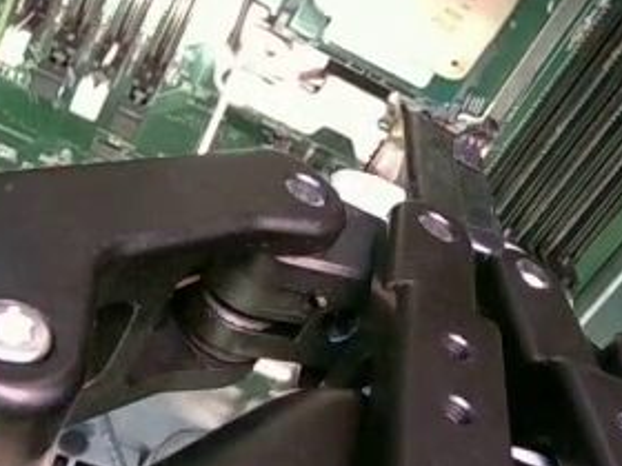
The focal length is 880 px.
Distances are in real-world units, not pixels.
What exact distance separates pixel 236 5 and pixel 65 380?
0.156m

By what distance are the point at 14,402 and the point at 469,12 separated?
163 mm

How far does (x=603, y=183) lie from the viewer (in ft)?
0.776

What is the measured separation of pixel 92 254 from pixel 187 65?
14.6 centimetres

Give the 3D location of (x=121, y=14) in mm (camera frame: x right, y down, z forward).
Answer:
(-45, -53, 213)

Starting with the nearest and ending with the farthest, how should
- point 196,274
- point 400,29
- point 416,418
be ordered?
point 416,418 < point 196,274 < point 400,29

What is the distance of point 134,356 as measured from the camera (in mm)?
103

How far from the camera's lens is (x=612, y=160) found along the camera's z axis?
231 mm

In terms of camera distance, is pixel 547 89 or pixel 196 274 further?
pixel 547 89

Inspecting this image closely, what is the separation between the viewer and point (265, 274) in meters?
0.108

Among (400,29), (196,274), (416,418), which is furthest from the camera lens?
(400,29)

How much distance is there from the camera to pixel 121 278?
9.0 centimetres

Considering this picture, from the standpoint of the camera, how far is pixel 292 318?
113 mm

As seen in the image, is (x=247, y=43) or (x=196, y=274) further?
(x=247, y=43)

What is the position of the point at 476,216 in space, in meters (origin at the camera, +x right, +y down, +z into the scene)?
(0.026, -0.003, 0.136)

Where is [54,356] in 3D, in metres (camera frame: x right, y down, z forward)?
(-0.020, 0.010, 0.071)

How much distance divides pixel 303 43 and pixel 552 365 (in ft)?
0.431

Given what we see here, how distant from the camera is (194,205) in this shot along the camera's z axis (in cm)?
10.0

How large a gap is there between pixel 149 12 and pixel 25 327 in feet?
0.506

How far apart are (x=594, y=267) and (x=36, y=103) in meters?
0.160

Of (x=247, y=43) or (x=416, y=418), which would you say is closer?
(x=416, y=418)

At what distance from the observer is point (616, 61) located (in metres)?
0.217

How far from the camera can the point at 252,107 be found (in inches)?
8.75
